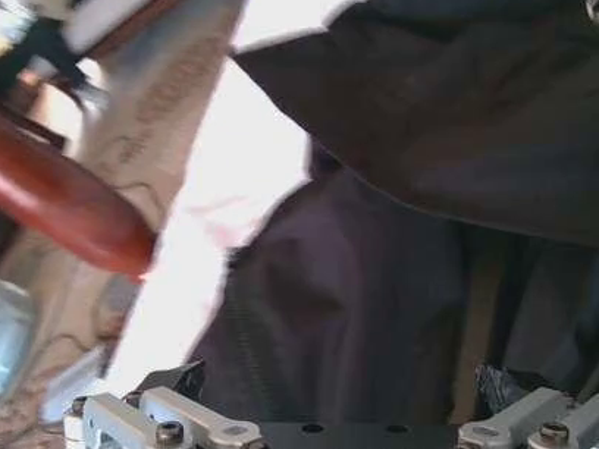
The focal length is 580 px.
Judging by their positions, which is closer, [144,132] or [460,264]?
[460,264]

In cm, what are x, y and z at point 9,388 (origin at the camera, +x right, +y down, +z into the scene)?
(-100.0, 56.6, 198.0)

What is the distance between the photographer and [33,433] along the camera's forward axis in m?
1.70

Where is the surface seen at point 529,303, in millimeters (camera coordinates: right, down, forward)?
(108, 37, 266)

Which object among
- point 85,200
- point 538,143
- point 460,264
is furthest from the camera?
point 85,200

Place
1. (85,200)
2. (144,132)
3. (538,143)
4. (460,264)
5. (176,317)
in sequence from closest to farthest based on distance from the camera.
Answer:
(538,143) → (460,264) → (176,317) → (85,200) → (144,132)

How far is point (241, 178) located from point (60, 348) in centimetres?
162.9

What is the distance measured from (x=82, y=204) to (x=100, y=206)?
2.1 cm

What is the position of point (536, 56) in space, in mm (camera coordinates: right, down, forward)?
(130, -92, 314)

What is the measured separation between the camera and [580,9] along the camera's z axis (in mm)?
323

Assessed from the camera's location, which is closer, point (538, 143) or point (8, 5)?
point (538, 143)

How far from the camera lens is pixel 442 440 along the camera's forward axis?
5.17 inches

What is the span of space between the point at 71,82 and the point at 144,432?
368.0cm

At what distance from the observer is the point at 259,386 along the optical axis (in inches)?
11.57

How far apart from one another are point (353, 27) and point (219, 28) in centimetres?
268.8

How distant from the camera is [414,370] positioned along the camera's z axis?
28.4 centimetres

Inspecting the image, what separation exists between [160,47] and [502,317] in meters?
3.37

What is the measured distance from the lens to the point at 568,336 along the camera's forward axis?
0.803 feet

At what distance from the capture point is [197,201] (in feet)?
1.86

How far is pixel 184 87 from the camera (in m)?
2.71

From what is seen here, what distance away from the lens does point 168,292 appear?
1.610 feet

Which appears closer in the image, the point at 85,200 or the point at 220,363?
the point at 220,363

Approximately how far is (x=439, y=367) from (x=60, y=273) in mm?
2262
